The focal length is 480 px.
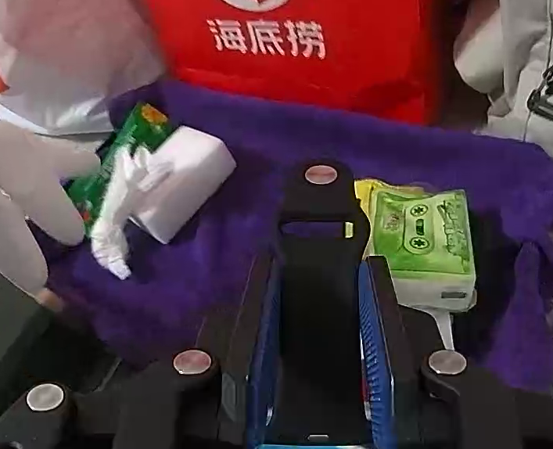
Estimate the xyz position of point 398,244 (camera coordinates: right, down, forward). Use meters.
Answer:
(0.060, 0.011, 0.233)

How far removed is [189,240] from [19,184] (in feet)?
0.52

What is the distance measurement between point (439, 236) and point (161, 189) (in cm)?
18.3

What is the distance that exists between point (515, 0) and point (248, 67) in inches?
8.00

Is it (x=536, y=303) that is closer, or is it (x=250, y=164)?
(x=536, y=303)

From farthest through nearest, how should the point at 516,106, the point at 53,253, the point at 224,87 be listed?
the point at 224,87
the point at 53,253
the point at 516,106

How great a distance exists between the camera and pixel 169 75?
1.404ft

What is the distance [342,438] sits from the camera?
0.11m

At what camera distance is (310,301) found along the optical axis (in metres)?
0.12

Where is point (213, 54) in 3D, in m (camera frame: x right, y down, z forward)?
(-0.052, -0.134, 0.365)

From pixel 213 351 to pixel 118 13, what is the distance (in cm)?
38.3

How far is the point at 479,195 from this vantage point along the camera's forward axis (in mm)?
286

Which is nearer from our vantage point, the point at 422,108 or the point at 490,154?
the point at 490,154

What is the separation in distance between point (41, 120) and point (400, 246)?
1.196 ft

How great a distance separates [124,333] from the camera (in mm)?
267

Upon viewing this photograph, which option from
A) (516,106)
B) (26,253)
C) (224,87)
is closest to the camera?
(26,253)

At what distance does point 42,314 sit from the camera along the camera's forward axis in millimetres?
250

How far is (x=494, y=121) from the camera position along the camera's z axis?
1.018ft

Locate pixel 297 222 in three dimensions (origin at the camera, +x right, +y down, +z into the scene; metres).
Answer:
(0.006, -0.001, 0.138)

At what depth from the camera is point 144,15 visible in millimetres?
419

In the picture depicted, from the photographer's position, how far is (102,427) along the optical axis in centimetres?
7.3

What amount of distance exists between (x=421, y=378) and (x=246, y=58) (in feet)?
1.03
